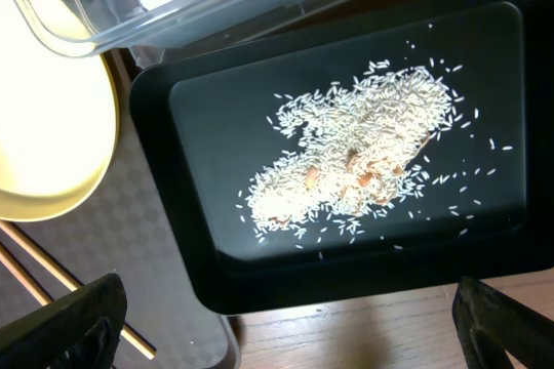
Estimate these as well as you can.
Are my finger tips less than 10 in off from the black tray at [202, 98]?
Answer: Yes
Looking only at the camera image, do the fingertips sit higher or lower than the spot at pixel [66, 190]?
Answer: Lower.
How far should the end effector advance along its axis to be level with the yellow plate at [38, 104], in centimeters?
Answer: 18.4 cm forward.
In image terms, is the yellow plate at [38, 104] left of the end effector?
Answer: Yes
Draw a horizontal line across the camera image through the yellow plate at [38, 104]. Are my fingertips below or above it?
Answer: Below.
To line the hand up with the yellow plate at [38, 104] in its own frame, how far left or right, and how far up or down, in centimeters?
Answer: 19.2 cm left and 2.1 cm up.
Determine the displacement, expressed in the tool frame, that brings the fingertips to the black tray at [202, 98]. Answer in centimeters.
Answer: 6.2 cm left, 2.6 cm up and 17.6 cm forward.
